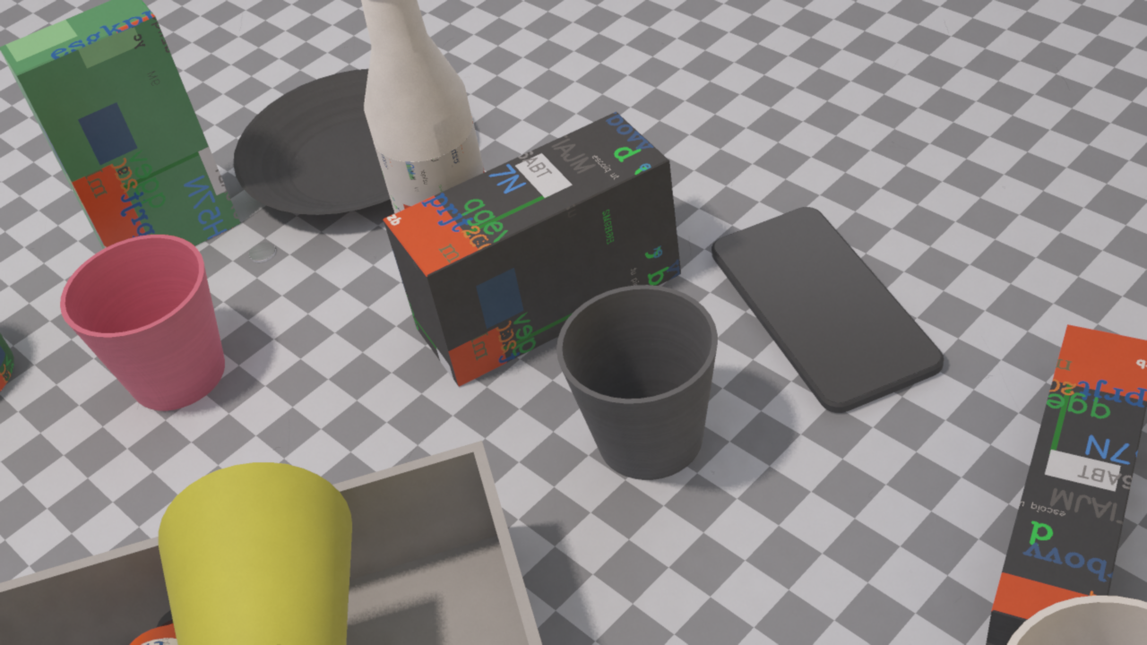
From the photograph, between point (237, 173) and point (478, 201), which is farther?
point (237, 173)

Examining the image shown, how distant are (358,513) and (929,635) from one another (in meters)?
0.288

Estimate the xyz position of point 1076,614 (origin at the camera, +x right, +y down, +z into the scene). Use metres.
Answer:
(0.199, 0.115, 0.534)

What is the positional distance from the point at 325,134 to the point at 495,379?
28.9cm

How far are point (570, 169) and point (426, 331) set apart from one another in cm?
13.2

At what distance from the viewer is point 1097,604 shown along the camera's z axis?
53.1 centimetres

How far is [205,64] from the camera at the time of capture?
1092 millimetres

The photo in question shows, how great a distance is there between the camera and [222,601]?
1.869 ft

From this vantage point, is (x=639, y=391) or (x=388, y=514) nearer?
(x=388, y=514)

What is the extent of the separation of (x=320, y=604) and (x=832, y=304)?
370mm

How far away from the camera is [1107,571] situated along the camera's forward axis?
624 mm

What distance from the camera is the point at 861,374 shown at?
30.09 inches

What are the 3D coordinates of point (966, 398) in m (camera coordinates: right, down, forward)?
(0.219, 0.042, 0.753)

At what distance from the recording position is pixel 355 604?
707 millimetres

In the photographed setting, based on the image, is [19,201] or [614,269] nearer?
[614,269]

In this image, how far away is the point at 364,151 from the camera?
976mm

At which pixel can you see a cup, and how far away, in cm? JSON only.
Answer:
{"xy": [640, 364], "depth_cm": 76.3}

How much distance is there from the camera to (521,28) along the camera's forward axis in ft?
3.505
